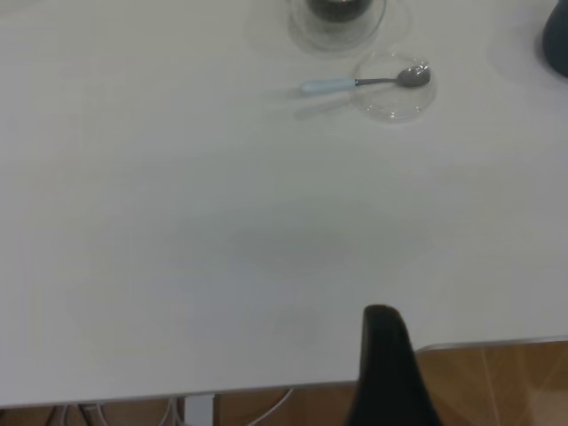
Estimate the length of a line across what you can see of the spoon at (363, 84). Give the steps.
Real span ≈ 13.5 cm
Edges: (303, 93), (431, 74)
Apparent span = √((431 - 303)² + (93 - 74)²) = 129 px
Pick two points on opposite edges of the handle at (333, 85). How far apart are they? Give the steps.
Real span ≈ 5.8 cm
Edges: (300, 89), (355, 83)
Apparent span = √((355 - 300)² + (89 - 83)²) = 55 px
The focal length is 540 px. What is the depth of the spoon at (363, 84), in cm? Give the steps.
Distance = focal length · real span / apparent span = 540 · 13.5 / 129 = 56.5 cm
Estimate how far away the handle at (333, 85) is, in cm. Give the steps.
Distance = focal length · real span / apparent span = 540 · 5.8 / 55 = 56.9 cm
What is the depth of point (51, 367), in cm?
46.2
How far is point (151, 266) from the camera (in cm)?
49.8
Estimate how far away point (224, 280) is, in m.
0.492
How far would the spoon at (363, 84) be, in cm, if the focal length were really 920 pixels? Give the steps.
Distance = focal length · real span / apparent span = 920 · 13.5 / 129 = 96.3 cm
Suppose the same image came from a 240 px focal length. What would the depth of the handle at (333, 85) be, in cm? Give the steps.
Distance = focal length · real span / apparent span = 240 · 5.8 / 55 = 25.3 cm
